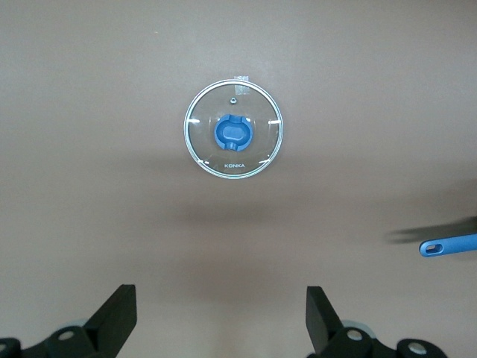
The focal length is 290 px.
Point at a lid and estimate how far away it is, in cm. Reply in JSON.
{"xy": [235, 139], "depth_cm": 48.3}
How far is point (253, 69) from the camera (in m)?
0.479
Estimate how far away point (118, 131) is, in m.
0.496
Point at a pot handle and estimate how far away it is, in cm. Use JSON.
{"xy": [447, 247], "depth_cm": 46.3}
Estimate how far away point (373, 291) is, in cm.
60.1
